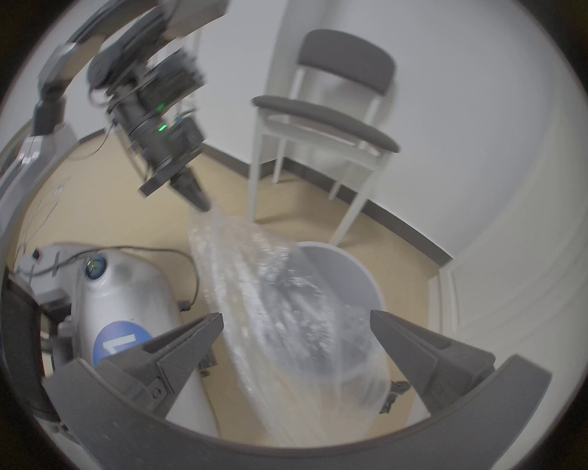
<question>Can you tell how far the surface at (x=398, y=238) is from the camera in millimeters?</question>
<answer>813 mm</answer>
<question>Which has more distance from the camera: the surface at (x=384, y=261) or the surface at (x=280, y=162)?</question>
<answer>the surface at (x=280, y=162)</answer>
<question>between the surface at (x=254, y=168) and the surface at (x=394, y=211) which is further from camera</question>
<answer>the surface at (x=394, y=211)</answer>
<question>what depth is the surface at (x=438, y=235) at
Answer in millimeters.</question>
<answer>695 mm</answer>
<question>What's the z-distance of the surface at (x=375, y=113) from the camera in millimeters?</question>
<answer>579 mm</answer>
